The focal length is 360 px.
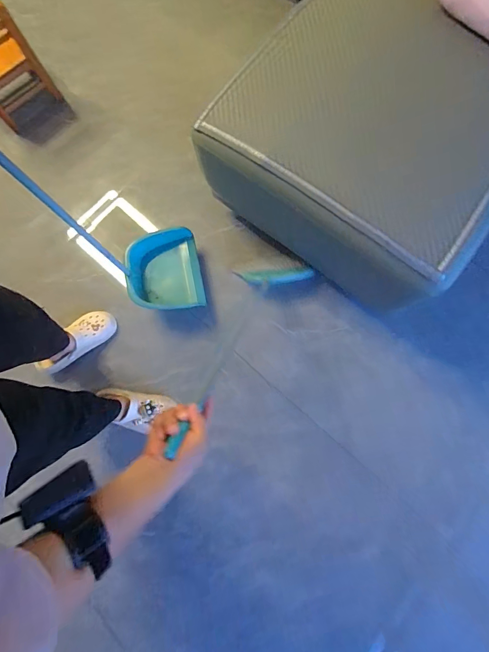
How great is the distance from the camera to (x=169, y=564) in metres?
1.13

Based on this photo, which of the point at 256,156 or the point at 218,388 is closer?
the point at 256,156

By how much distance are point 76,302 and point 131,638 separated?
988 mm

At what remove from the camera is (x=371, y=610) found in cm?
115.1

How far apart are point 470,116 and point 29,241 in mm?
1474

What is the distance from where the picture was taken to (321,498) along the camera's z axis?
1.20 meters

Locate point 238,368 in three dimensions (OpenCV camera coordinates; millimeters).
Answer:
(-17, 126, 1230)

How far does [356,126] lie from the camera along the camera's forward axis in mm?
1020

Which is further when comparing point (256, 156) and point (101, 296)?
point (101, 296)

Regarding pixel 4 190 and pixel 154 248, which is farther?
pixel 4 190

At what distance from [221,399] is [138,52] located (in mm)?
1525

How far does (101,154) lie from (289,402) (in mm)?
1172

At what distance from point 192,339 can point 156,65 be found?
1.20m

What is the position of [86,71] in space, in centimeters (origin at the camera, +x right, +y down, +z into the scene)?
(-68.4, -110.7, 141.2)

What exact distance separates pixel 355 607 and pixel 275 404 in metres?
0.59

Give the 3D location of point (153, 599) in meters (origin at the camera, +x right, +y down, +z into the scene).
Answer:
(-0.252, 0.746, 1.137)

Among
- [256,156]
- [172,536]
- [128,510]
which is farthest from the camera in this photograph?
[172,536]

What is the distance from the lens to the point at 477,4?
743 mm

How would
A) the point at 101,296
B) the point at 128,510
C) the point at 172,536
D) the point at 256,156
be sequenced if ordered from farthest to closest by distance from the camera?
the point at 101,296
the point at 172,536
the point at 256,156
the point at 128,510

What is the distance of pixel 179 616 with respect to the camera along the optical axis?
3.774ft

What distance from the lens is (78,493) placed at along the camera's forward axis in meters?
0.41

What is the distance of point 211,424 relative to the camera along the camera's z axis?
121.9cm

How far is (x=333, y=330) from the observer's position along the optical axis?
1.19 meters
